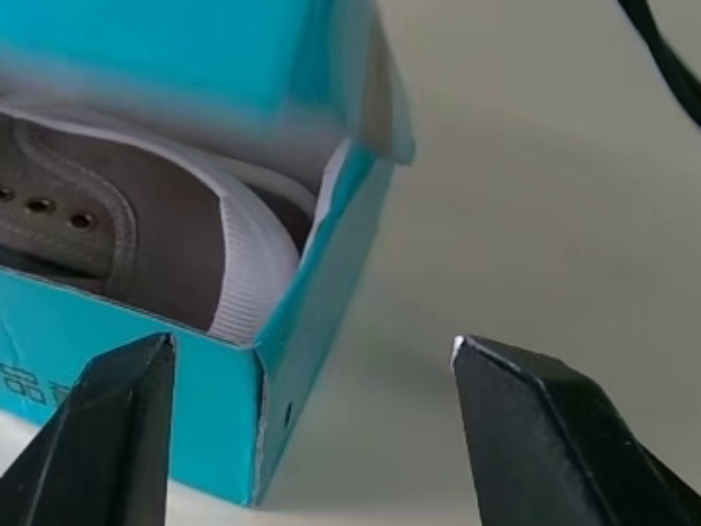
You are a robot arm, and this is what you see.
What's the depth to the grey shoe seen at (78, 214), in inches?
9.5 inches, roughly.

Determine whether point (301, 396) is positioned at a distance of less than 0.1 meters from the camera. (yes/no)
no

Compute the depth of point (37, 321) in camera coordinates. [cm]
Point (37, 321) sits about 21.9 centimeters away.

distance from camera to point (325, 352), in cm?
Its depth is about 29.7 centimeters.

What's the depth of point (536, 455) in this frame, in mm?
The depth is 77 millimeters.

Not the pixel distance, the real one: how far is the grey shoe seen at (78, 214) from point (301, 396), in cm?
About 9.9 centimeters apart.

